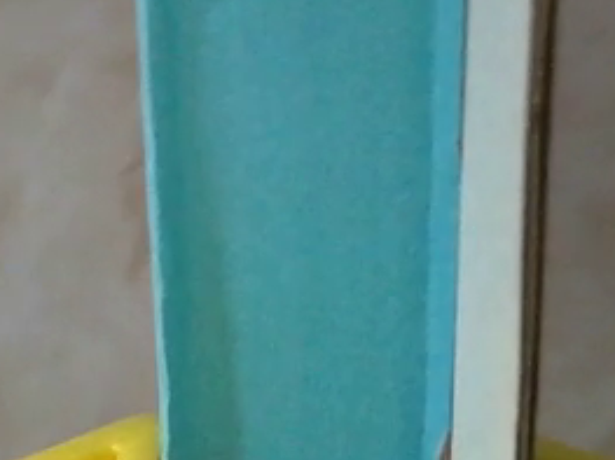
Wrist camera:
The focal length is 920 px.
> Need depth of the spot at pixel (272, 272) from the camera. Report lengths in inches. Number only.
2.5
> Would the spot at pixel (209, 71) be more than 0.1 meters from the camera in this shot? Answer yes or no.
no
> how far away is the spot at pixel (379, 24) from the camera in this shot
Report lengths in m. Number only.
0.059
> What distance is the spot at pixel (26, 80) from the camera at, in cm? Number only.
27.6
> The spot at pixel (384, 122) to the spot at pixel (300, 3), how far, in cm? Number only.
1.0
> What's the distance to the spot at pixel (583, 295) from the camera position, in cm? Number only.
34.9
